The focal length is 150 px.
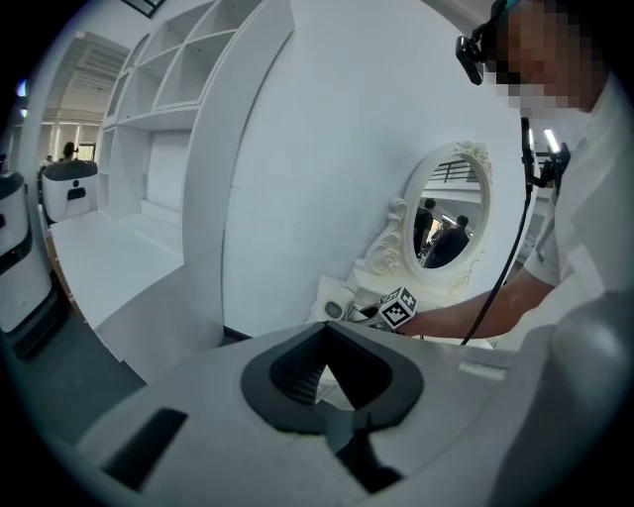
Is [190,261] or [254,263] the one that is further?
[254,263]

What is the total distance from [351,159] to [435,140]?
1.347 ft

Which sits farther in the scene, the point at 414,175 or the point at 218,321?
the point at 218,321

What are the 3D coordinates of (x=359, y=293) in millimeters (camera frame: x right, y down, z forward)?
(148, 157, 549)

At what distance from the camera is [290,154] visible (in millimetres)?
536

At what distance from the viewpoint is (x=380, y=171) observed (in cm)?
54.3

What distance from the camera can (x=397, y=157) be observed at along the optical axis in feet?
1.695

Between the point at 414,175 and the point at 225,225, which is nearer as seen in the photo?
the point at 414,175

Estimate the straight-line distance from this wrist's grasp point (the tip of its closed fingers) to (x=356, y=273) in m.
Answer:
0.516

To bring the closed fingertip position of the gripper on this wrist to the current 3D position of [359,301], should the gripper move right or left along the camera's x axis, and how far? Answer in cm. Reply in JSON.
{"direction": "right", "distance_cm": 14.3}

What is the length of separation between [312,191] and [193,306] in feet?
2.382

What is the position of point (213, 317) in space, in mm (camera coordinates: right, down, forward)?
(-619, 377, 720)

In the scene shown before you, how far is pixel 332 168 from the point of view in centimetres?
55.1

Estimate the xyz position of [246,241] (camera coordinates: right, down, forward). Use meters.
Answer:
(-0.353, -0.055, 0.667)

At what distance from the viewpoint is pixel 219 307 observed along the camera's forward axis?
777mm

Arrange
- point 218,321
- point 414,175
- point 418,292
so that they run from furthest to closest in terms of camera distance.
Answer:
point 218,321 > point 418,292 > point 414,175

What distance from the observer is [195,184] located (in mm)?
378

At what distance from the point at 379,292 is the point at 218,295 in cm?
83.5

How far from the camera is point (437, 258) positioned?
66.5cm

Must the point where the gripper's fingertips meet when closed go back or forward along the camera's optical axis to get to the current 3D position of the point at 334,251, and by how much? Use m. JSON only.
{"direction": "forward", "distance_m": 0.557}

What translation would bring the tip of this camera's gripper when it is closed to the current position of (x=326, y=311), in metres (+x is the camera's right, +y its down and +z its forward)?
(0.011, 0.130, 0.337)

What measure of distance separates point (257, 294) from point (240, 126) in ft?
2.654

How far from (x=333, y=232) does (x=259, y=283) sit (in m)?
0.468

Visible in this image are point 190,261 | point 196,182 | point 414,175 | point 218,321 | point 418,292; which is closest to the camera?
point 196,182

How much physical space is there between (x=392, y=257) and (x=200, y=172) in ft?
2.600

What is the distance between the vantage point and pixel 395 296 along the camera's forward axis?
0.336 m

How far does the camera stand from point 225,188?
1.796ft
